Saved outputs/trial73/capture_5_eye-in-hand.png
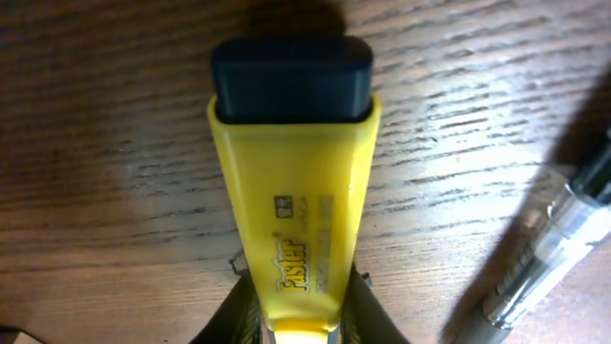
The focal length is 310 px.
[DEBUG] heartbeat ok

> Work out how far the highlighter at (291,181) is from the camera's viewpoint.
5.3cm
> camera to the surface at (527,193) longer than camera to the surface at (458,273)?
no
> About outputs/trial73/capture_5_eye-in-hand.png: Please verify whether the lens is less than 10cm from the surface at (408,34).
yes
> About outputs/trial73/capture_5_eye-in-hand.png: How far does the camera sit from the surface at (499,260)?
9.1cm
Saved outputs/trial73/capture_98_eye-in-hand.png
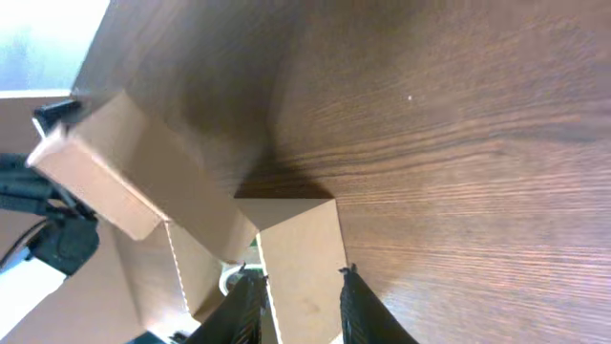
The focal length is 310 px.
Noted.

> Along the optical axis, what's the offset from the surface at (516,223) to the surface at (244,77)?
16.5cm
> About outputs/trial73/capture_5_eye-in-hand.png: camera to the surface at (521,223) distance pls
7.9cm
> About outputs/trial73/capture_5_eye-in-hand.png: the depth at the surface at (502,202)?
7.4cm
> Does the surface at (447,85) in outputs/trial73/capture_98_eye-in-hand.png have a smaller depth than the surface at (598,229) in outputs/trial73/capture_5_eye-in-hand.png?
no
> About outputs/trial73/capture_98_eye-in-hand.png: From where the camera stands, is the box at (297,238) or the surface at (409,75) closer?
the surface at (409,75)
